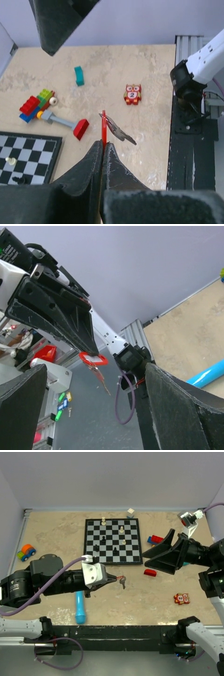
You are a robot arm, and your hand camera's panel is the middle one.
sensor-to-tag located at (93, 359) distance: 23.9 cm.
